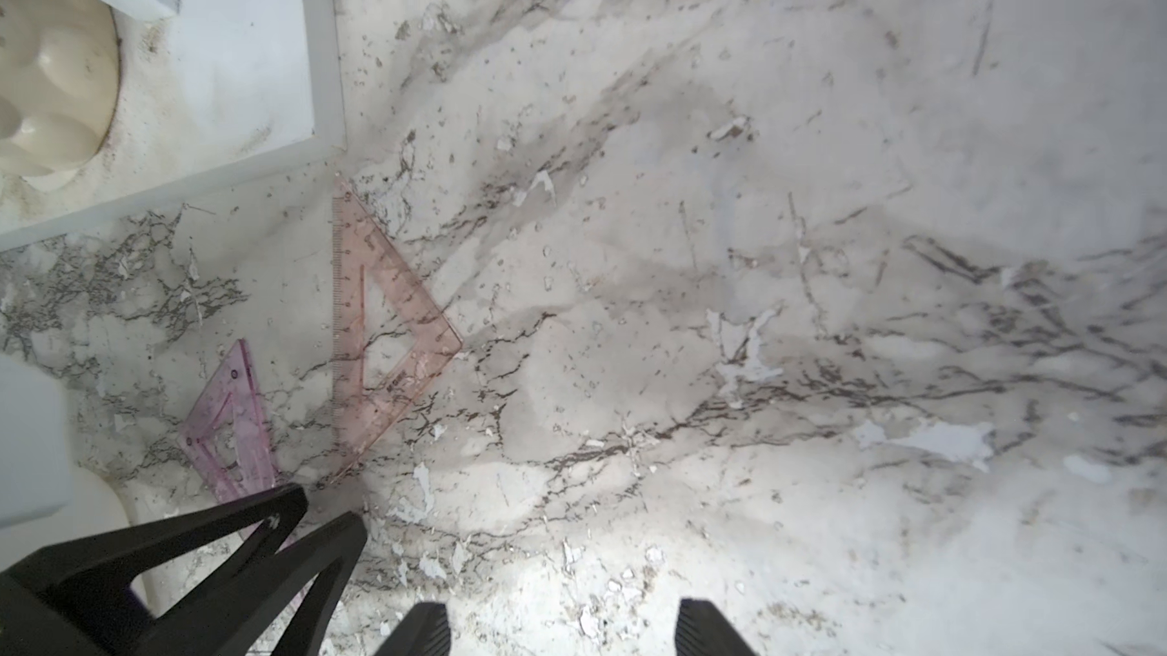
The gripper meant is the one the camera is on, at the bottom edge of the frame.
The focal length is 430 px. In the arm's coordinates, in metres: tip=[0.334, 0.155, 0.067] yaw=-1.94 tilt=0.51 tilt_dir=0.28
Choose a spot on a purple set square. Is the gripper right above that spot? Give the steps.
Purple set square: pixel (243, 429)
Where the gripper would land: (609, 527)
Offset right in the image ≈ -0.178 m
Offset up in the image ≈ 0.021 m
Image right, in the arm's axes = (cos(yaw), sin(yaw)) = (cos(-1.94), sin(-1.94)) = (-0.361, -0.933)
Image up, in the arm's axes = (-sin(yaw), cos(yaw)) = (0.933, -0.361)
Move = offset right · image right + offset up · image up = -0.178 · (-0.361, -0.933) + 0.021 · (0.933, -0.361) = (0.084, 0.158) m
Target = tip + move = (0.334, 0.155) + (0.084, 0.158) = (0.418, 0.313) m
Distance to move = √(0.084² + 0.158²) = 0.179 m
Lined up (within 0.02 m)? 0.179 ≥ 0.02, so no
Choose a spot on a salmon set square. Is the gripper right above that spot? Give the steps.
Salmon set square: pixel (346, 321)
Where the gripper would land: (609, 527)
Offset right in the image ≈ -0.112 m
Offset up in the image ≈ 0.068 m
Image right, in the arm's axes = (cos(yaw), sin(yaw)) = (cos(-1.94), sin(-1.94)) = (-0.361, -0.933)
Image up, in the arm's axes = (-sin(yaw), cos(yaw)) = (0.933, -0.361)
Move = offset right · image right + offset up · image up = -0.112 · (-0.361, -0.933) + 0.068 · (0.933, -0.361) = (0.104, 0.080) m
Target = tip + move = (0.334, 0.155) + (0.104, 0.080) = (0.438, 0.235) m
Distance to move = √(0.104² + 0.080²) = 0.131 m
Lined up (within 0.02 m)? 0.131 ≥ 0.02, so no
